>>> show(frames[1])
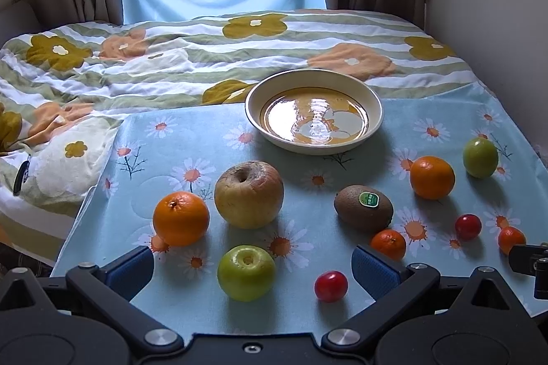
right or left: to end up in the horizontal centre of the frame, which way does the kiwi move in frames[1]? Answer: Left
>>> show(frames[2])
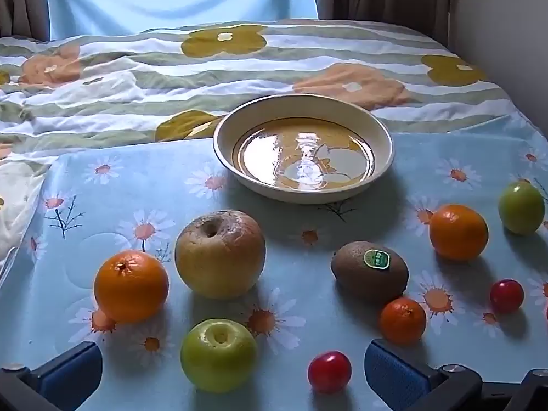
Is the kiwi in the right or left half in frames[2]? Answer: Right
